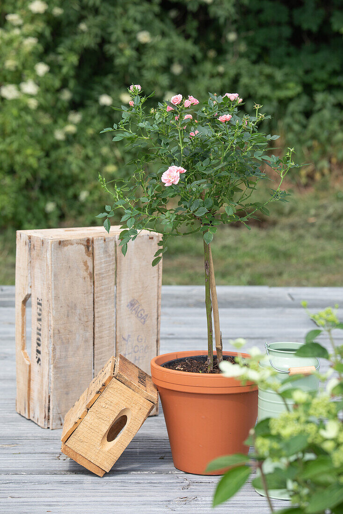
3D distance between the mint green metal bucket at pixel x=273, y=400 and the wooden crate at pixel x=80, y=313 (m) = 0.47
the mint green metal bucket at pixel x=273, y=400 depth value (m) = 1.44
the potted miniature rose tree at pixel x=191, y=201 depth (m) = 1.45
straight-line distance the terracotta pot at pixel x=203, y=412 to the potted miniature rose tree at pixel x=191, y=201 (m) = 0.37
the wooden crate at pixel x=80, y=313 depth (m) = 1.71
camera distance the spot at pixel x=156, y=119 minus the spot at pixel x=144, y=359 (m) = -0.35
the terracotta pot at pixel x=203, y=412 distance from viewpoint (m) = 1.50
